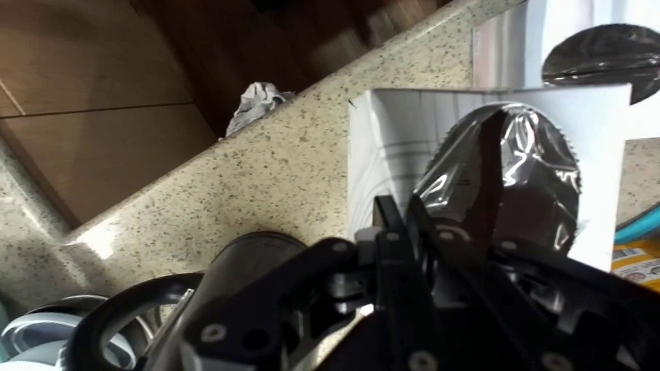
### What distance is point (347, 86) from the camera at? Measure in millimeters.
428 millimeters.

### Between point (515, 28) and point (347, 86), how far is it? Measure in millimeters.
180 millimeters.

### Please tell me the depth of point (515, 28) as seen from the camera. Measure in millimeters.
304 millimeters.

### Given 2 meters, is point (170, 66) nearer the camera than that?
Yes.

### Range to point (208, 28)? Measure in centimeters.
122 centimeters.

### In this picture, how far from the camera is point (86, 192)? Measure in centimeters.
60 centimeters.

